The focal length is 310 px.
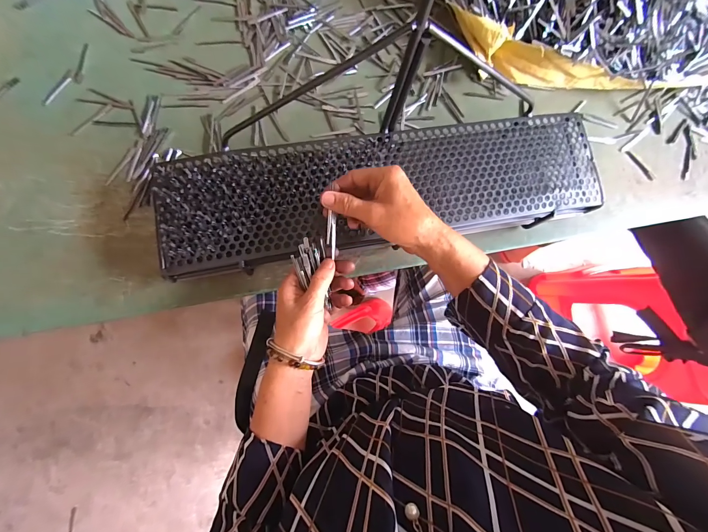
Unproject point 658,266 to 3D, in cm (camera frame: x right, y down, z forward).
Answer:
(67.6, 0.0, 68.7)

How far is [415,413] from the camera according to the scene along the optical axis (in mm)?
322

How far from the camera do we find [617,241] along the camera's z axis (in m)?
1.14

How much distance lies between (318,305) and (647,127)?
2.213 ft

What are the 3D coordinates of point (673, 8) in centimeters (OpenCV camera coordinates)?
(51.5, -41.4, 49.9)

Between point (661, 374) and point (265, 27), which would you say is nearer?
point (265, 27)

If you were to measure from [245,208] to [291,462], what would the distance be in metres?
0.29

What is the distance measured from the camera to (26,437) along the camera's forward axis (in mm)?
941

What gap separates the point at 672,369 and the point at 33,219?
1.29m

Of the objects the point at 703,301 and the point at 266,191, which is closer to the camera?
the point at 266,191

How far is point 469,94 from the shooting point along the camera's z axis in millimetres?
548

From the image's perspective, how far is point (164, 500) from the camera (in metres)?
0.95

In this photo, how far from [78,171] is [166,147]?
0.12 meters

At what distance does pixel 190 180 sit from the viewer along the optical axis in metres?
0.38

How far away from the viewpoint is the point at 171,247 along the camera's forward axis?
0.37 meters

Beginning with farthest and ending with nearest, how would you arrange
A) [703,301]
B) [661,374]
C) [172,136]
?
[661,374], [703,301], [172,136]

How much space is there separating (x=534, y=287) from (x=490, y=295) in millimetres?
974

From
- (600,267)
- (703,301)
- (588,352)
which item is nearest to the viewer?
(588,352)

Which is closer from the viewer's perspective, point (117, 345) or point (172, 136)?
point (172, 136)

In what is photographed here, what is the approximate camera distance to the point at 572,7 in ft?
1.55

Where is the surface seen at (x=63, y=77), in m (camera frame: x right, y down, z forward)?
(-0.427, -0.277, 0.456)

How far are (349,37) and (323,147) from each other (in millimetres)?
255

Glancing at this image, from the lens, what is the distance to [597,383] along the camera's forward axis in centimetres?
27.3
